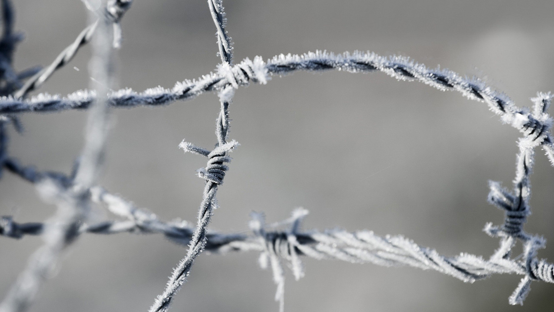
is the wire twist knot located at (213, 160) further away than 13 cm from cam

Yes

From the camera, how far is the surface at (531, 255)?

26.5 cm

Give me the depth of the surface at (529, 266).

26.5 cm

